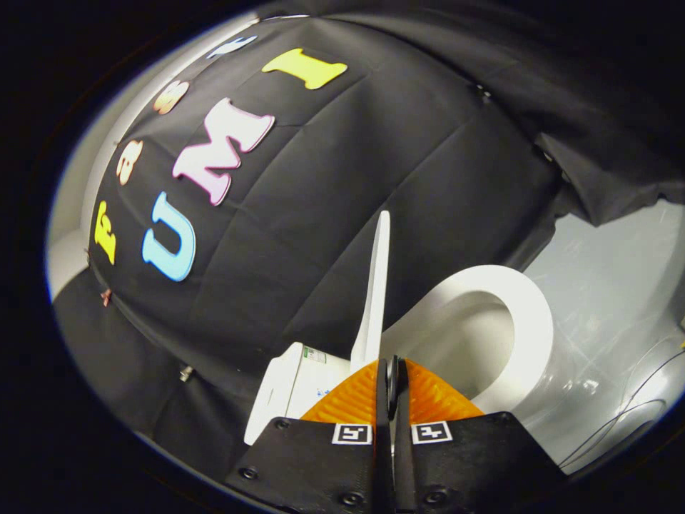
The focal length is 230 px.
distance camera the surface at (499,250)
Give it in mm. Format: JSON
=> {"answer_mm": 665}
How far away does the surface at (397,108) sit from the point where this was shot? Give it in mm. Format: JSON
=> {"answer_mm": 539}
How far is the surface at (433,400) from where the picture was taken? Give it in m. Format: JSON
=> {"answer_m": 0.08}
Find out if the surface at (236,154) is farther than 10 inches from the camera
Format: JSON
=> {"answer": true}
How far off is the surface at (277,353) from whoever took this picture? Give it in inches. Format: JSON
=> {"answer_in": 33}
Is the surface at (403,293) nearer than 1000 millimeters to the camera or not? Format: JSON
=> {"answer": true}
